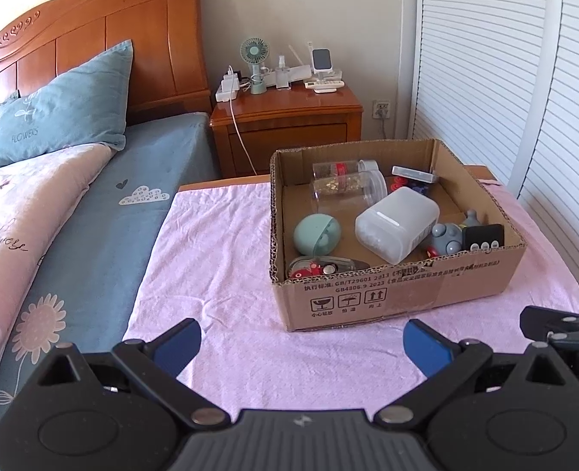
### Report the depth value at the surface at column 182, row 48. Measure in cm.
91.3 cm.

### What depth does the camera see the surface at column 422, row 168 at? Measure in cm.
46.2 cm.

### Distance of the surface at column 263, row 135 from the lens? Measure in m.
0.958 m.

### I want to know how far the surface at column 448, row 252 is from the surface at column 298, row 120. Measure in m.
0.744 m.

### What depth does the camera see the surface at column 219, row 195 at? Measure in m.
0.489 m.

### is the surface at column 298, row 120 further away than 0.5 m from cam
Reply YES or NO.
YES.

